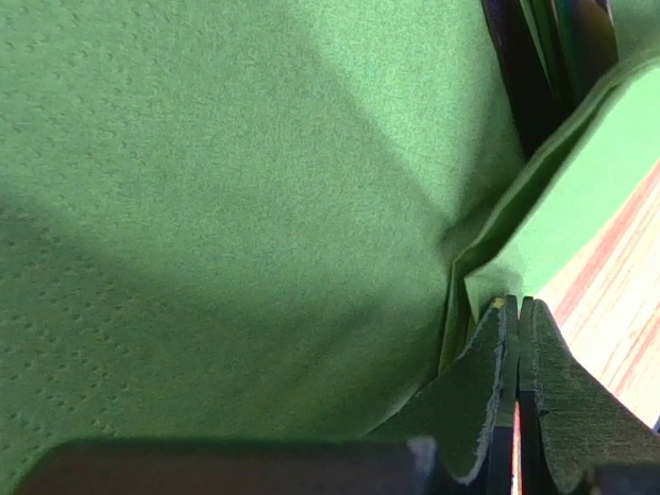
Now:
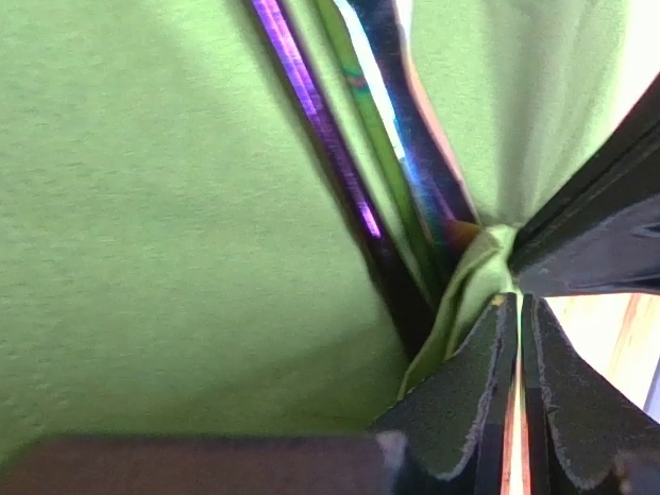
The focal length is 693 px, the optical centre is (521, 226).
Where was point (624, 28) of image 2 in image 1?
out of view
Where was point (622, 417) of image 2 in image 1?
on the gripper
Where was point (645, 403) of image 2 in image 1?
out of view
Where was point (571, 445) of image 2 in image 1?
on the gripper
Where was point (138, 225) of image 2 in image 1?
out of view
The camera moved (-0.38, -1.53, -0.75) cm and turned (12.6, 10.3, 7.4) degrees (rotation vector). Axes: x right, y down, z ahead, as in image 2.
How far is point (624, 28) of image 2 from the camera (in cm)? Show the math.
Same point in image 1: out of view, so can't triangulate
Depth ≈ 22.3 cm
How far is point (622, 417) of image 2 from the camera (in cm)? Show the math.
Same point in image 1: it moves with the camera, so can't triangulate
Depth ≈ 8.3 cm
